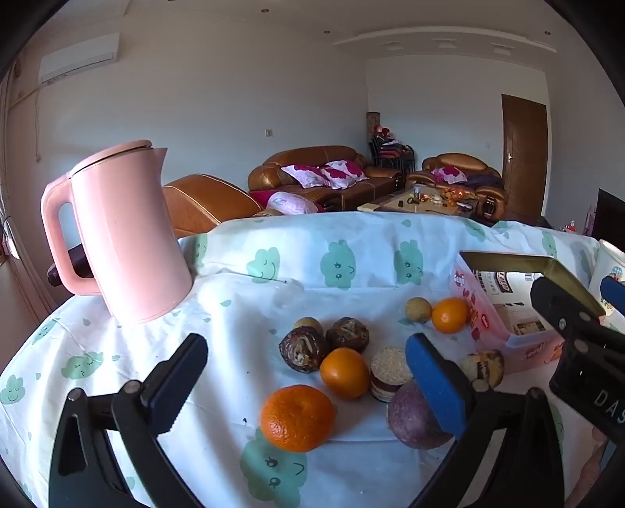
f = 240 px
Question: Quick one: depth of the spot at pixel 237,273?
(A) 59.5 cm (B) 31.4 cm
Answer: B

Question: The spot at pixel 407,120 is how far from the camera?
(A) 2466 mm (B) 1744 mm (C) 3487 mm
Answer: C

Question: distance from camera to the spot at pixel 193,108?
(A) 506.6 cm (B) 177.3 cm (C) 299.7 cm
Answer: B

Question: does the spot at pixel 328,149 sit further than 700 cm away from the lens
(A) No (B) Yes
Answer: A

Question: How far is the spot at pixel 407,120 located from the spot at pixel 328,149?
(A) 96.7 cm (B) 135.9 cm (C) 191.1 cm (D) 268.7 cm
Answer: C

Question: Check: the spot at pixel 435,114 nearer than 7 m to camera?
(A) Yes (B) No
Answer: A

